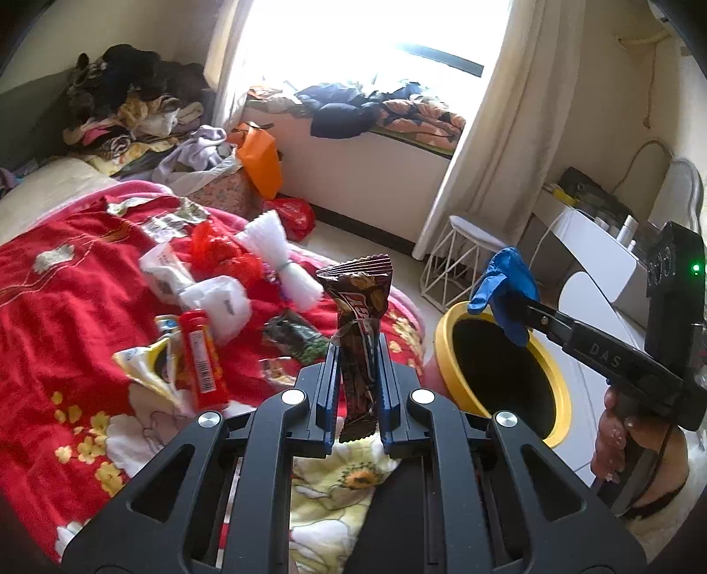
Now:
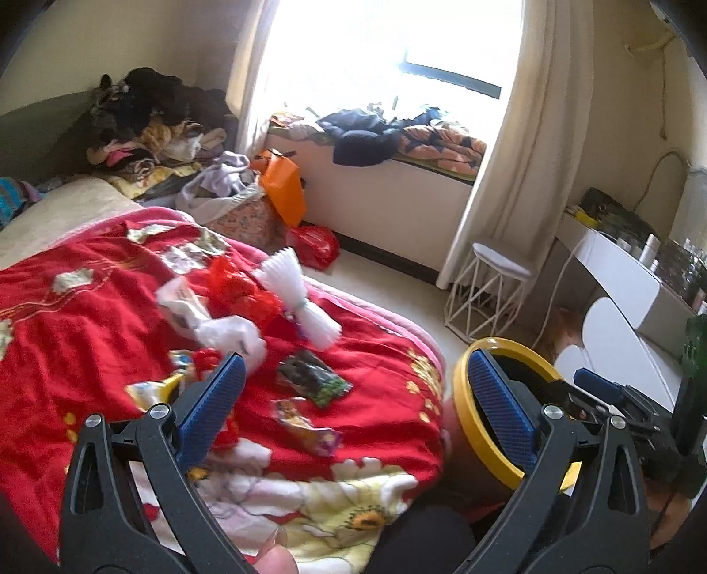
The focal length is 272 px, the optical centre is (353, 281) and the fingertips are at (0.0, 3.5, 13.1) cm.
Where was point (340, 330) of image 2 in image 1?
[322, 291]
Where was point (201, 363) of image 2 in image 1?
[187, 325]
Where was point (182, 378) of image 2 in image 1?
[169, 341]
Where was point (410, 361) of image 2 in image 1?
[391, 322]
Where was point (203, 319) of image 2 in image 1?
[187, 283]
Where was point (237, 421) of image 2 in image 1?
[225, 381]
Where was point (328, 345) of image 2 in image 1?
[311, 306]
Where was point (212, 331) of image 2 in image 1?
[198, 292]
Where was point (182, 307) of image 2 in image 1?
[166, 273]
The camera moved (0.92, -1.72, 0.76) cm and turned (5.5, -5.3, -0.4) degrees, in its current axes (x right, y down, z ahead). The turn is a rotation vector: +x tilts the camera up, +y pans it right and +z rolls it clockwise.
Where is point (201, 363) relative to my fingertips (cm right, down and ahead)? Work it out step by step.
Same point in image 1: (187, 325)
Lens distortion: large, but it mostly cancels out here
Without the rotation = (187, 325) rotated by (-5.5, 5.3, 0.4) degrees = (217, 348)
Disparity in x = 217 - 201 = 16 px
Pixels from centre = 217 - 353 = -136 px
Depth = (focal length * move right - pixels from centre * move ahead) / disparity = (272 * 0.92 - (-136) * 0.76) / 16 = (250.24 - (-103.36)) / 16 = 353.6 / 16 = 22.1 cm
Right of the camera: about -14.5 cm
Down from the camera: about 7.8 cm
From the fingertips = (right, down, depth) - fingertips = (-14.5, 7.8, 22.1) - (0.0, 3.5, 13.1) = (-14.5, 4.3, 9.0) cm
Between the fingers? no
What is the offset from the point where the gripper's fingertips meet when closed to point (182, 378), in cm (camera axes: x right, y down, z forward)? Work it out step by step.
Same point in image 1: (169, 341)
Lens distortion: large, but it mostly cancels out here
Without the rotation = (169, 341) rotated by (-5.5, 5.3, 0.4) degrees = (199, 364)
Disparity in x = 199 - 182 = 17 px
Pixels from centre = 199 - 353 = -154 px
Depth = (focal length * move right - pixels from centre * move ahead) / disparity = (272 * 0.92 - (-154) * 0.76) / 17 = (250.24 - (-117.04)) / 17 = 367.28 / 17 = 21.6 cm
Right of the camera: about -16.8 cm
Down from the camera: about 9.5 cm
From the fingertips = (right, down, depth) - fingertips = (-16.8, 9.5, 21.6) - (0.0, 3.5, 13.1) = (-16.8, 6.0, 8.5) cm
Between the fingers? no
